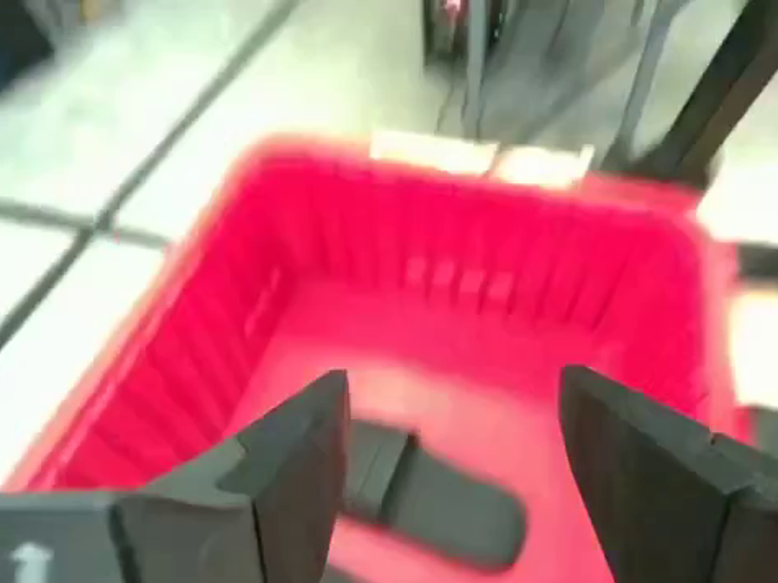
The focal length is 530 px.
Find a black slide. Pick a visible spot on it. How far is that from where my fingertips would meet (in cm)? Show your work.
Where the fingertips would meet: pixel (460, 392), depth ≈ 11.0 cm
Black slide: pixel (410, 493), depth ≈ 50.6 cm
Forward = object depth - fingertip depth = 50.6 - 11.0 = 39.6 cm
Right of the fingertips ≈ -1.1 cm
Down from the fingertips ≈ 16.6 cm
Straight-line distance = √(forward² + right² + down²) = √(39.6² + (-1.1)² + 16.6²) = 43.0 cm
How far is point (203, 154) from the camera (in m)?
2.116
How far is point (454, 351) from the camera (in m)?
0.600
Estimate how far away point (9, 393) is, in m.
1.521
